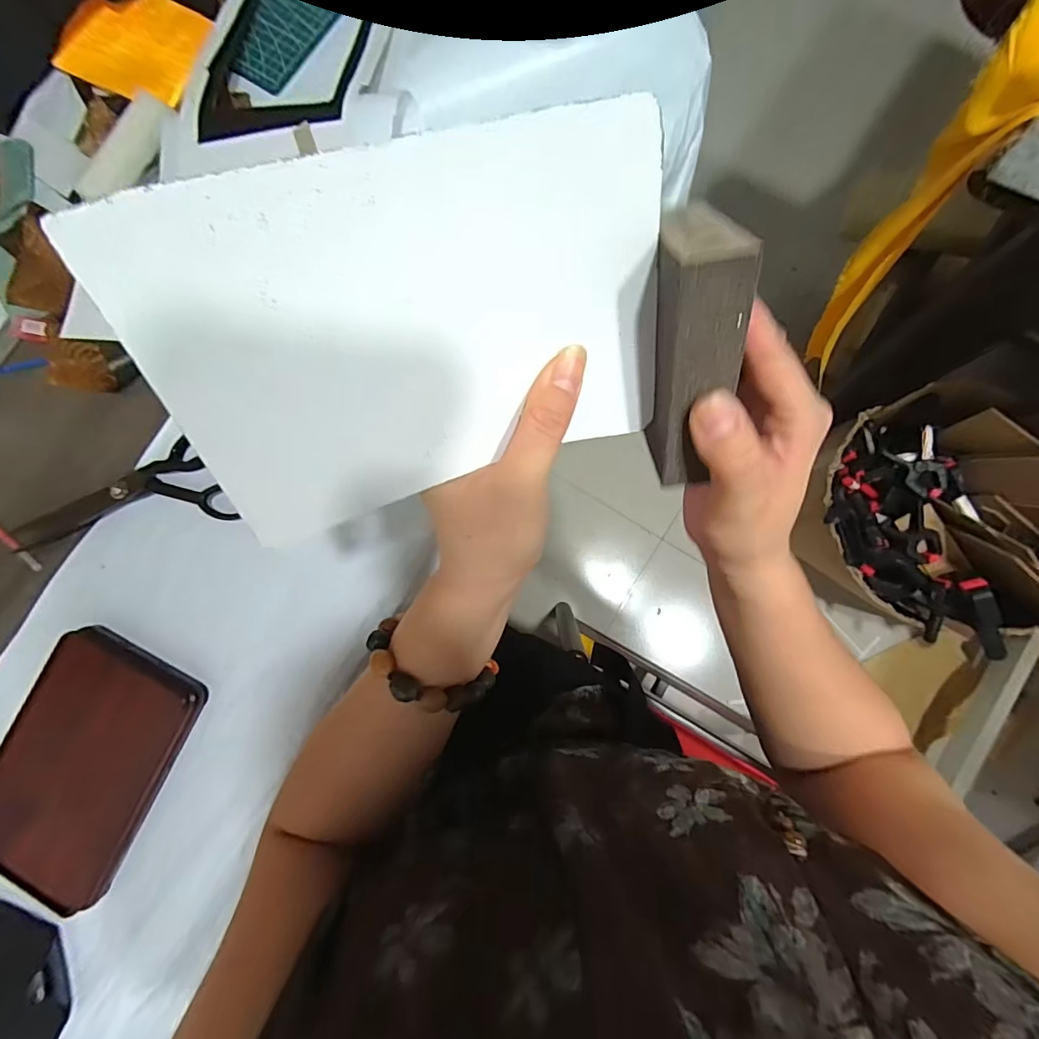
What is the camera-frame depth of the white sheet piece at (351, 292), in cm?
17.2
